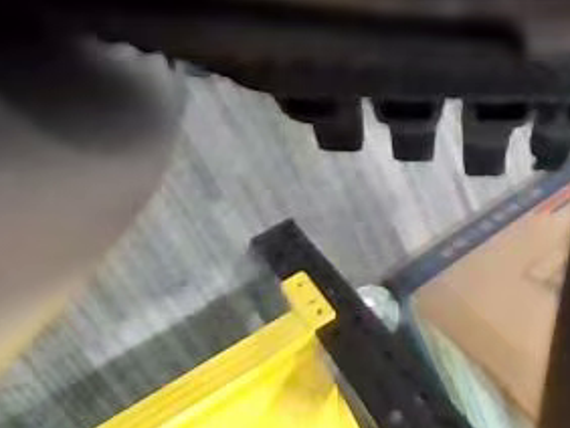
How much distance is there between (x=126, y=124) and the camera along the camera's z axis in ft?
0.36

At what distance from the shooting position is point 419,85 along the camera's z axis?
0.228ft

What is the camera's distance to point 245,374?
1.826 ft

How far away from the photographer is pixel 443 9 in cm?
5.4

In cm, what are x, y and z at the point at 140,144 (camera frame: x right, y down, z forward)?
(-2.3, -1.2, 11.2)

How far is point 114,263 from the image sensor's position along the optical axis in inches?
29.33

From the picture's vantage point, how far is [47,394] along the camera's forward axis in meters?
0.75

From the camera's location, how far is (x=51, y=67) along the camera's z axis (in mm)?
99

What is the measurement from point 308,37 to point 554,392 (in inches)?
2.08

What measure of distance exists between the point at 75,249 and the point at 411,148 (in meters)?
0.07

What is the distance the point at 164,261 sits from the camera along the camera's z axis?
0.76 m

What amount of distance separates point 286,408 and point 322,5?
56.7 cm

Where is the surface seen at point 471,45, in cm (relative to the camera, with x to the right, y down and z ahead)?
(1.9, -1.7, 5.8)

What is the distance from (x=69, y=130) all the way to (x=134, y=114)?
0.037 ft

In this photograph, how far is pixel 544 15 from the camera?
0.05 metres

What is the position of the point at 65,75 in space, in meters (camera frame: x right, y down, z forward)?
(-0.031, -0.020, 0.100)
